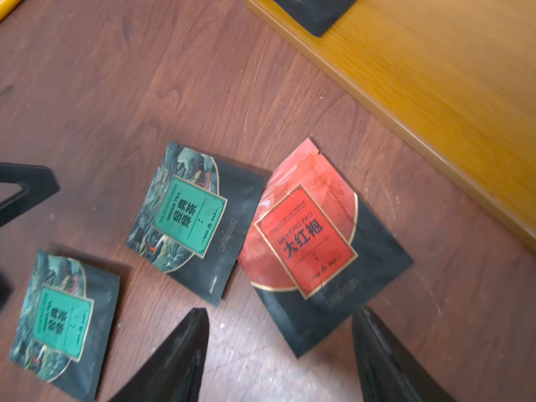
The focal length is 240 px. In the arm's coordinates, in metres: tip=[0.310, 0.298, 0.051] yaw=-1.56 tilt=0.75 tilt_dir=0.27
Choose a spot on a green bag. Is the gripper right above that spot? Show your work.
Green bag: at (193, 218)
Where the gripper would land: (300, 302)
Gap right in the image ≈ -0.071 m
Gap up in the image ≈ 0.046 m
Image right, in the arm's axes = (cos(yaw), sin(yaw)) = (cos(-1.56), sin(-1.56)) = (0.011, -1.000)
Image up, in the arm's axes = (-sin(yaw), cos(yaw)) = (1.000, 0.011)
Move = gap right × image right + gap up × image up = -0.071 × (0.011, -1.000) + 0.046 × (1.000, 0.011) = (0.045, 0.072) m
Goal = tip + move = (0.310, 0.298) + (0.045, 0.072) = (0.355, 0.370) m
Distance to move = √(0.045² + 0.072²) = 0.085 m
Lined up (within 0.02 m)? 0.085 ≥ 0.02, so no
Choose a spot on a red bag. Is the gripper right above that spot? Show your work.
Red bag: at (306, 239)
Where the gripper would land: (300, 302)
Gap right in the image ≈ 0.004 m
Gap up in the image ≈ 0.032 m
Image right, in the arm's axes = (cos(yaw), sin(yaw)) = (cos(-1.56), sin(-1.56)) = (0.011, -1.000)
Image up, in the arm's axes = (-sin(yaw), cos(yaw)) = (1.000, 0.011)
Move = gap right × image right + gap up × image up = 0.004 × (0.011, -1.000) + 0.032 × (1.000, 0.011) = (0.032, -0.004) m
Goal = tip + move = (0.310, 0.298) + (0.032, -0.004) = (0.342, 0.294) m
Distance to move = √(0.032² + (-0.004)²) = 0.032 m
Lined up (within 0.02 m)? 0.032 ≥ 0.02, so no
